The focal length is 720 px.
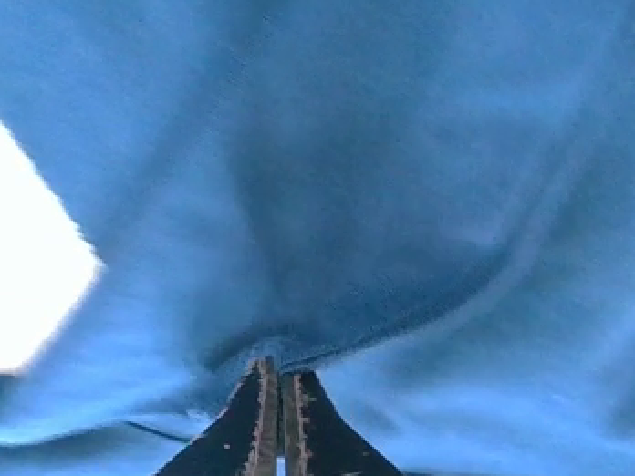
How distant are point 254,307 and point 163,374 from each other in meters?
0.033

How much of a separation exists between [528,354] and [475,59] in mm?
63

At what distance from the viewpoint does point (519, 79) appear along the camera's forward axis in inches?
4.79

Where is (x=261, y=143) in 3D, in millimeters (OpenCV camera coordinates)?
(-11, -18, 136)

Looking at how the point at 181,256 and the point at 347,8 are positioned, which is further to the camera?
the point at 181,256

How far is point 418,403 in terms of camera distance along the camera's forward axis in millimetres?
164

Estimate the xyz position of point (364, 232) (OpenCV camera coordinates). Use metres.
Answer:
(0.009, -0.001, 0.145)

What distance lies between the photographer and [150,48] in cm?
13.1

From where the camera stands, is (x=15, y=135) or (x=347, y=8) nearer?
(x=347, y=8)

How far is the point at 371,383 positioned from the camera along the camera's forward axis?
16.5 cm

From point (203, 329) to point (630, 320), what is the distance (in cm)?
9.0

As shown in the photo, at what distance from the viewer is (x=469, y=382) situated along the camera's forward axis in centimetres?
15.6

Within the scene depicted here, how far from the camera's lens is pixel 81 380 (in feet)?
0.593

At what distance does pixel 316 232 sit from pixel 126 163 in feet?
0.135

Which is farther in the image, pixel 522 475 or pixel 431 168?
pixel 522 475

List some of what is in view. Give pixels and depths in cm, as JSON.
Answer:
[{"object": "navy t-shirt", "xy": [424, 139], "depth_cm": 13.1}]

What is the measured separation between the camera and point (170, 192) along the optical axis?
0.144 metres

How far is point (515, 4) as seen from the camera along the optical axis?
114 mm
